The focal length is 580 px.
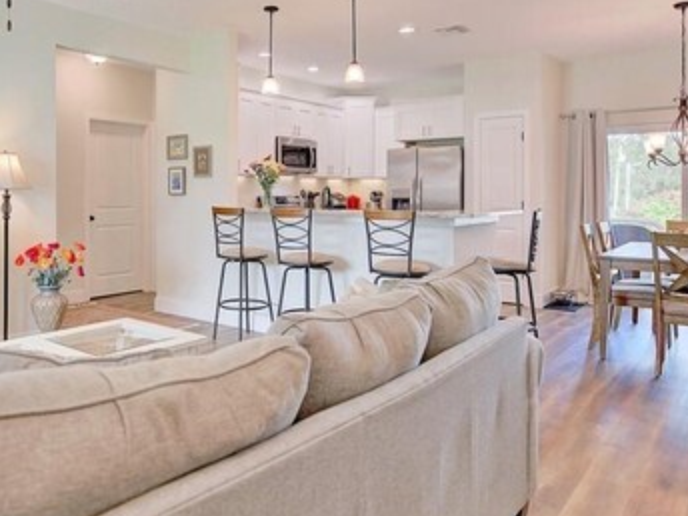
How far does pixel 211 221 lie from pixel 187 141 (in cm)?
83

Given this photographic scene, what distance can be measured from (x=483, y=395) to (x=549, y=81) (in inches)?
211

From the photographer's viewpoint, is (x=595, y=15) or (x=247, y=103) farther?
(x=247, y=103)

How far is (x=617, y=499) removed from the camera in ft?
8.55

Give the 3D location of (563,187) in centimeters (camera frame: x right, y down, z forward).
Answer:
(235, -82, 680)

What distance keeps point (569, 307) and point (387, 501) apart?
549cm

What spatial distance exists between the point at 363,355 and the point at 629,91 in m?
6.13

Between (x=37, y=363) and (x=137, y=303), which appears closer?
(x=37, y=363)

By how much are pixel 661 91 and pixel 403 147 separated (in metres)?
2.77

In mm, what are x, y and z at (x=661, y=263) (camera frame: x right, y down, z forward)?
(2054, 1, 4268)

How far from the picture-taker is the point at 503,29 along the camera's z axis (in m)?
5.27

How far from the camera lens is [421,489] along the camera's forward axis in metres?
1.53

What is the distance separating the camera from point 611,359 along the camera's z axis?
457cm

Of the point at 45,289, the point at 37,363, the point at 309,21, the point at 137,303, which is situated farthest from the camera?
the point at 137,303

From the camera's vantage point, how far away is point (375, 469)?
1.34 meters

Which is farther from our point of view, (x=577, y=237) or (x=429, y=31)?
(x=577, y=237)

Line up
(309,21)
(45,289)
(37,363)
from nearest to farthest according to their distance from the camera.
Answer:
(37,363) → (45,289) → (309,21)

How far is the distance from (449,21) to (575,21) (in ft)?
3.47

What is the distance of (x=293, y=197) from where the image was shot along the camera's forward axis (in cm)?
741

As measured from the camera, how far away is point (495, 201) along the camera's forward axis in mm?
6619

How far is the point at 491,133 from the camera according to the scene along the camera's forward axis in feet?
21.4

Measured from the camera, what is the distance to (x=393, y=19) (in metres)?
4.83

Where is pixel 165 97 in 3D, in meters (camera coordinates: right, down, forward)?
(-1.80, -1.62, 5.53)
